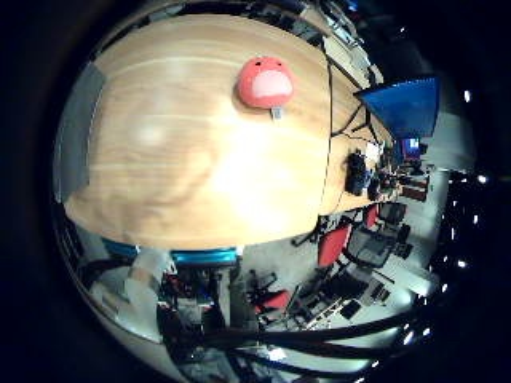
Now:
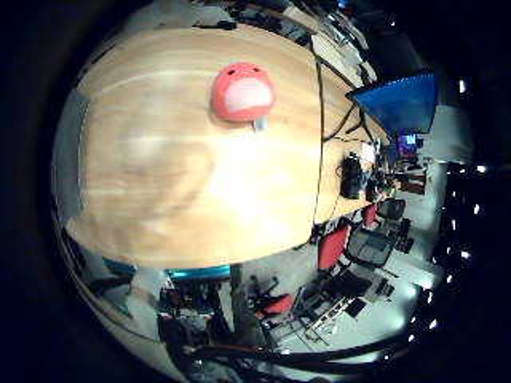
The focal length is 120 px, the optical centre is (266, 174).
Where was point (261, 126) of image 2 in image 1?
[278, 115]
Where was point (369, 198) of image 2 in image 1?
[372, 197]
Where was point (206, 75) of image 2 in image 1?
[231, 65]
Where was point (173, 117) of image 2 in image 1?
[197, 99]
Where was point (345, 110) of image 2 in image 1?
[352, 109]
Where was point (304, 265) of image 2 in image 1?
[303, 263]
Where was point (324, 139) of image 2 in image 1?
[333, 134]
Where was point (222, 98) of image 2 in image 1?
[250, 84]
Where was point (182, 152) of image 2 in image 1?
[201, 132]
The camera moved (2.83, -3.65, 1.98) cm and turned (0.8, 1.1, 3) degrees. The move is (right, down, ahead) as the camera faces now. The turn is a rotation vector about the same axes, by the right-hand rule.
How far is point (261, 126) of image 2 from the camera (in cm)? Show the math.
Same point in image 1: (278, 115)
Lens distortion: small
Corrected for the turn = (278, 115) rotated by (-0.8, -1.1, -3) degrees = (273, 117)
Shift in x = 273 - 261 = 12 px
Pixels from centre = 273 - 266 = 7 px
Depth = (focal length * move right - pixels from centre * move ahead) / shift = (120 * 2.83 - 7 * 1.98) / 12 = (339.6 - 13.86) / 12 = 325.74 / 12 = 27.1 cm
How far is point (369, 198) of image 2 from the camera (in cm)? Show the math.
Same point in image 1: (372, 197)
Lens distortion: too large to triangulate
Depth by eye: about 66.3 cm
